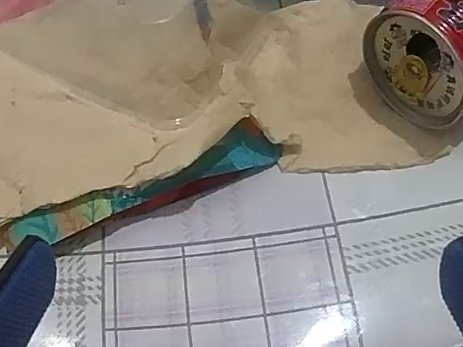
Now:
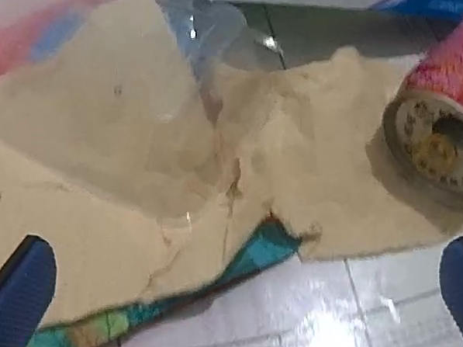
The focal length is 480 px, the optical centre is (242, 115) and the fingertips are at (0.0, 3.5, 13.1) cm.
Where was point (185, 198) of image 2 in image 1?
[177, 105]
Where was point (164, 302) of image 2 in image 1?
[145, 189]
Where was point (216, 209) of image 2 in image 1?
[203, 115]
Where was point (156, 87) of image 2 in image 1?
[159, 13]
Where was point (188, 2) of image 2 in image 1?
out of view
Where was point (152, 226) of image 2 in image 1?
[144, 128]
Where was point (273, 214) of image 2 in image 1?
[252, 117]
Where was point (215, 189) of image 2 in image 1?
[206, 100]
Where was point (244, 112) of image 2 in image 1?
[240, 41]
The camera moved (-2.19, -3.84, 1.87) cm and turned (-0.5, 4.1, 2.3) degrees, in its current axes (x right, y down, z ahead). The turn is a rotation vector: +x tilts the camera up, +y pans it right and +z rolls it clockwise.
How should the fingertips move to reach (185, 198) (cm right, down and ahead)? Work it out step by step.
In image 1: (177, 105)
Lens distortion: small
Without the rotation = (177, 105) rotated by (0.5, -4.1, -2.3) degrees = (141, 104)
Disparity in y = 104 - 198 = -94 px
Pixels from centre = 104 - 115 = -11 px
Depth = (focal length * move down - pixels from centre * move ahead) / disparity = (480 * (-3.84) - (-11) * 1.87) / (-94) = (-1843.2 - (-20.57)) / (-94) = -1822.63 / (-94) = 19.4 cm
Right of the camera = (x - centre x) * depth / focal length = (185 - 242) * 19.4 / 480 = -2.3 cm
Down from the camera = (y - centre y) * depth / focal length = (198 - 115) * 19.4 / 480 = 3.4 cm
Offset = (right, down, depth) - fingertips = (-2.3, 3.4, 19.4) - (0.0, 3.5, 13.1) = (-2.3, -0.1, 6.3) cm
Between the fingers? no
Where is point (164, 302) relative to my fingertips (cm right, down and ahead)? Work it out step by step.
In image 1: (145, 189)
Lens distortion: too large to triangulate
Depth ~ 16.8 cm
Right of the camera ~ -2.9 cm
Down from the camera ~ 7.0 cm
Offset = (right, down, depth) - fingertips = (-2.9, 7.0, 16.8) - (0.0, 3.5, 13.1) = (-2.9, 3.5, 3.7) cm
Between the fingers? no
